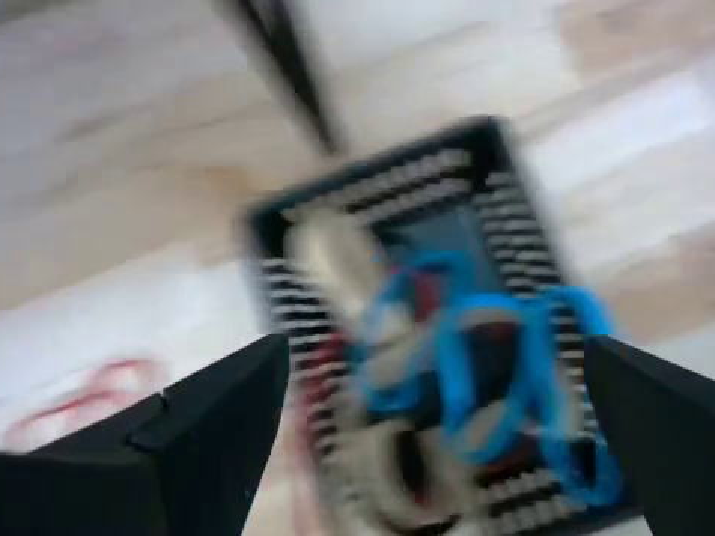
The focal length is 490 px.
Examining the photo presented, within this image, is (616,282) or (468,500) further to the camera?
(616,282)

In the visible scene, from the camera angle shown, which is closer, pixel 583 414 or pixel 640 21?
pixel 583 414

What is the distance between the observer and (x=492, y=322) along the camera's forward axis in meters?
0.21

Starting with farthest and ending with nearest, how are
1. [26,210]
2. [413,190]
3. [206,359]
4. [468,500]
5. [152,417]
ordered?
1. [26,210]
2. [206,359]
3. [413,190]
4. [468,500]
5. [152,417]

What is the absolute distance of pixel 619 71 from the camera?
235 mm

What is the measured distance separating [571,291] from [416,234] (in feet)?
0.28

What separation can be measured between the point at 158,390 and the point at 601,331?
210 millimetres

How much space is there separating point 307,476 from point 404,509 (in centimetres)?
7.1

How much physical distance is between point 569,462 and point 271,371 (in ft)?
0.45

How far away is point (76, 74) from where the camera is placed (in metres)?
0.29

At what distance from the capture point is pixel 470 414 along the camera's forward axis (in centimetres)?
19.8

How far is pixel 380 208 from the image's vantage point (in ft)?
0.74

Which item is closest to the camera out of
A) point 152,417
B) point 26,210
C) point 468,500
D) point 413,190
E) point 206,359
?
point 152,417

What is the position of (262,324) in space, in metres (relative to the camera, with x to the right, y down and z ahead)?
(-0.047, 0.028, 0.248)

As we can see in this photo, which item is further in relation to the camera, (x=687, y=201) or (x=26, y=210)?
(x=26, y=210)

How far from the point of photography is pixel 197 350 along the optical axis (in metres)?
0.25

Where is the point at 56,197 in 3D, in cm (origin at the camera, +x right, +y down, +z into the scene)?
(-16.4, -3.8, 27.8)

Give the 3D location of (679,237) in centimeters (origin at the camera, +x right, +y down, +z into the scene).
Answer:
(15.3, -1.5, 22.0)

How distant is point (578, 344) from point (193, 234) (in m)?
0.19

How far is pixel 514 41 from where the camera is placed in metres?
0.25

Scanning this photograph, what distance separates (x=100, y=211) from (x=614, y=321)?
0.27 meters

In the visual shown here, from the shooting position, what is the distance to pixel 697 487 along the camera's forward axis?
68 millimetres

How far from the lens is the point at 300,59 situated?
26.5 centimetres
